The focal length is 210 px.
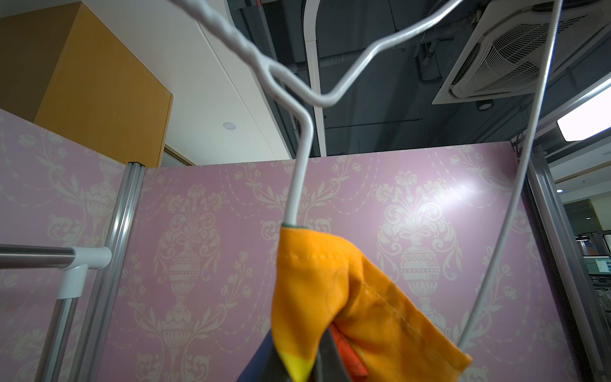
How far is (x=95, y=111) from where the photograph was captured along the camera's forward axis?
125.5 cm

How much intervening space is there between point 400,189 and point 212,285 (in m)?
0.501

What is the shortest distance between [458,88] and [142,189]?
2.505 meters

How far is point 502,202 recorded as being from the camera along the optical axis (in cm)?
48.0

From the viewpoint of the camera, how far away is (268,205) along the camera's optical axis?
21.85 inches

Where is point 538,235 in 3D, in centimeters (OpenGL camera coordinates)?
(49.7, -9.5, -45.2)

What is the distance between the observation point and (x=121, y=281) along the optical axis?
0.544 m

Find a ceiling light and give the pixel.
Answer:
(585, 123)

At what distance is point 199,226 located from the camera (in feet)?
1.844

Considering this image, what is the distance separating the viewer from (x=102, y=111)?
1.295 metres

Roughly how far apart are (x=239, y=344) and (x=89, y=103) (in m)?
1.529

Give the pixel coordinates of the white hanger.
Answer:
[299,185]

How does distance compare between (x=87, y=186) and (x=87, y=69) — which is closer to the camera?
(x=87, y=186)

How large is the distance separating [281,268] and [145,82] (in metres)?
2.073

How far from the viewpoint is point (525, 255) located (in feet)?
1.462

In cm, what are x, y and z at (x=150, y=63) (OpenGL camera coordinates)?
(-114.2, 86.9, -159.5)

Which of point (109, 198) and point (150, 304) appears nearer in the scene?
point (150, 304)

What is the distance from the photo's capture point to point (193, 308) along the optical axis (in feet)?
1.658

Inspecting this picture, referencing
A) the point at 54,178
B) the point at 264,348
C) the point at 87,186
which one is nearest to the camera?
the point at 264,348
